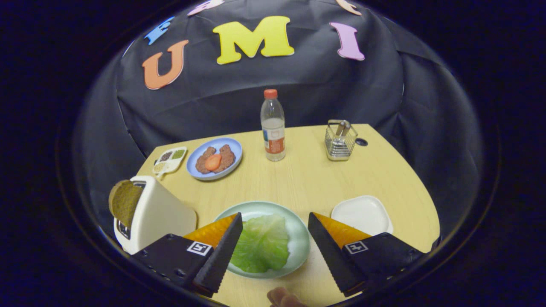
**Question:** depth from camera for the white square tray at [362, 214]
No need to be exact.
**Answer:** 24 cm.

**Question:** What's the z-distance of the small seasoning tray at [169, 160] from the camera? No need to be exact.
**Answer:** 43 cm.

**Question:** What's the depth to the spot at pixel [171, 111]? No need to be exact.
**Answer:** 54 cm.

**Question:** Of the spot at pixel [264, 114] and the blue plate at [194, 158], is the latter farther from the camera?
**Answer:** Yes.

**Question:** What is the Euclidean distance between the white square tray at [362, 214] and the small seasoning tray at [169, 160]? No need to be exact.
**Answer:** 67 cm.

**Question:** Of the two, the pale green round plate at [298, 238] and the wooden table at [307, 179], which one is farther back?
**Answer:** The wooden table.

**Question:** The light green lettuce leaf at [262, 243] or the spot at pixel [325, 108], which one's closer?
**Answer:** The light green lettuce leaf at [262, 243].

